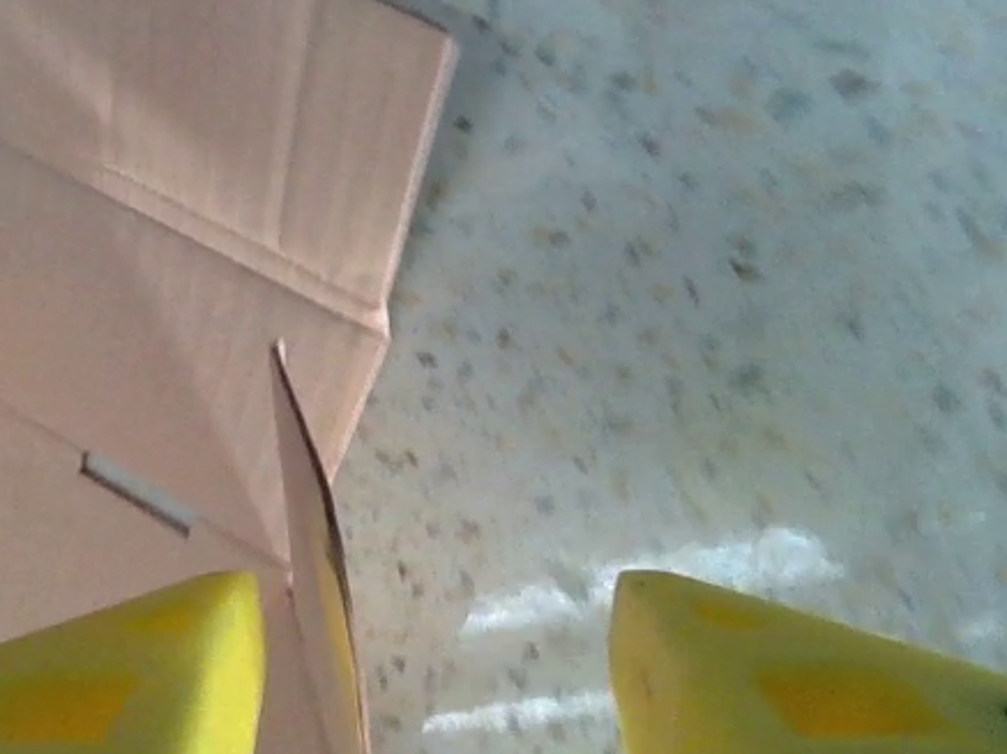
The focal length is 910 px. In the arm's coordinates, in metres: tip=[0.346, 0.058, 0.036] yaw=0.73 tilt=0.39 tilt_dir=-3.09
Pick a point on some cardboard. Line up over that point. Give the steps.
Cardboard: at (146, 139)
Spot straight below the gripper: (498, 500)
Gap right in the picture ≈ -0.049 m
Gap up in the picture ≈ 0.048 m
Picture right, in the arm's axes = (cos(yaw), sin(yaw)) = (cos(0.73), sin(0.73)) = (0.745, 0.667)
Picture up, in the arm's axes = (-sin(yaw), cos(yaw)) = (-0.667, 0.745)
Move = gap right × picture right + gap up × picture up = -0.049 × (0.745, 0.667) + 0.048 × (-0.667, 0.745) = (-0.069, 0.003) m
Goal = tip + move = (0.346, 0.058) + (-0.069, 0.003) = (0.277, 0.061) m
Length of the move = √((-0.069)² + 0.003²) = 0.069 m
Lined up already (within 0.02 m)? 0.069 ≥ 0.02, so no
